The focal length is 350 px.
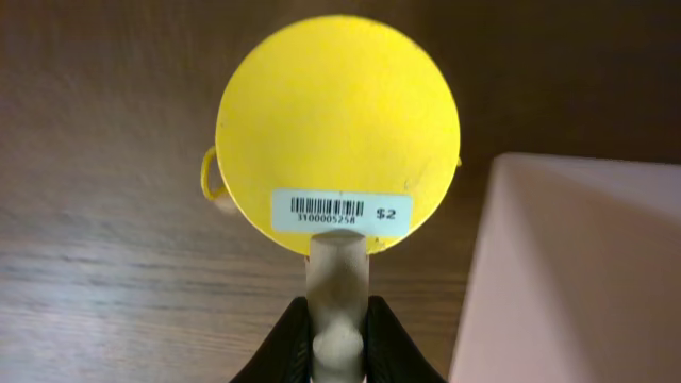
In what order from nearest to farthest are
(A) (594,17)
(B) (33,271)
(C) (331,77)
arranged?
(C) (331,77), (A) (594,17), (B) (33,271)

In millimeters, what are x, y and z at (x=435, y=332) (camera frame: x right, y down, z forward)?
(45, 67, 165)

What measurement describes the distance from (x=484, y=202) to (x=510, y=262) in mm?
28

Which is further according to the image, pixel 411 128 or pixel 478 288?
pixel 478 288

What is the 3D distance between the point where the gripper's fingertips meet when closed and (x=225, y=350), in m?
0.099

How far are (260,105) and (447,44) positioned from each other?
95 mm

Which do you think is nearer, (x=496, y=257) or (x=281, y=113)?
(x=281, y=113)

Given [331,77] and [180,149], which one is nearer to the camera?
[331,77]

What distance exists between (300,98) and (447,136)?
0.029 metres

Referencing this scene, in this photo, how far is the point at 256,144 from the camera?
0.219ft

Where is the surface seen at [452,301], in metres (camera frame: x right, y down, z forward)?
(0.052, 0.051, 0.161)

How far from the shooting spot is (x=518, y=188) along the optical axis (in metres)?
0.135

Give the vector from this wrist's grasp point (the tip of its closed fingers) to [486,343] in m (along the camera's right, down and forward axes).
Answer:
(0.062, 0.030, 0.049)

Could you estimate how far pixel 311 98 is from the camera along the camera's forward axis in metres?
0.065

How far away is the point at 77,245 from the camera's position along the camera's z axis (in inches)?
5.87

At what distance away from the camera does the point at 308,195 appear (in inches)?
2.72

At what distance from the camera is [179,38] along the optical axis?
0.129 meters

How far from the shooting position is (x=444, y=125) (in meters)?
0.066

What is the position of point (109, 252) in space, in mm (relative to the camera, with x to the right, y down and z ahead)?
(-102, 26, 150)

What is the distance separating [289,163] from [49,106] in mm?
128

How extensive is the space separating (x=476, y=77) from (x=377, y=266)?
0.089 m

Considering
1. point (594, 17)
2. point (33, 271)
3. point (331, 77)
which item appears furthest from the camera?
point (33, 271)

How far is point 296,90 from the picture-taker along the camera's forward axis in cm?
6.4

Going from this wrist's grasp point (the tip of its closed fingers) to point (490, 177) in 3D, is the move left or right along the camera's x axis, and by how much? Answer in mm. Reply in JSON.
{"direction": "right", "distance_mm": 63}

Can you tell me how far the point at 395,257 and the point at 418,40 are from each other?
90mm

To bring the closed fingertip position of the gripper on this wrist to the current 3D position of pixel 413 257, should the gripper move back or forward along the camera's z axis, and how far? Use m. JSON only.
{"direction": "forward", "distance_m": 0.060}

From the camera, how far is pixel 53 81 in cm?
13.2
